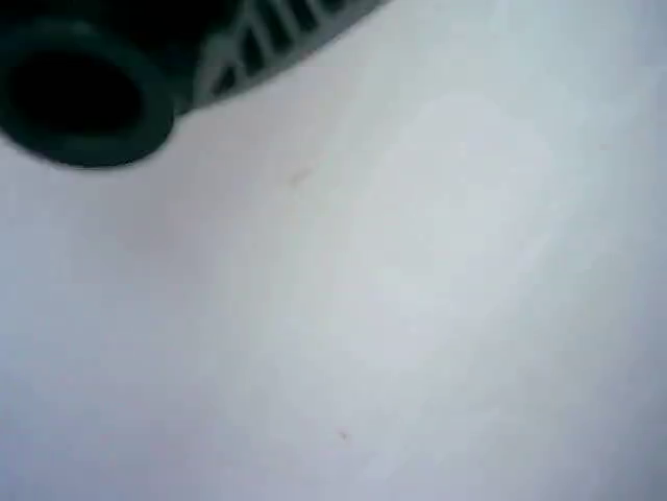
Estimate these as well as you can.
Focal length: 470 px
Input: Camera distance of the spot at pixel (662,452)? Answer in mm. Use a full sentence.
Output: Along the camera's viewing axis, the spot at pixel (662,452) is 216 millimeters out.
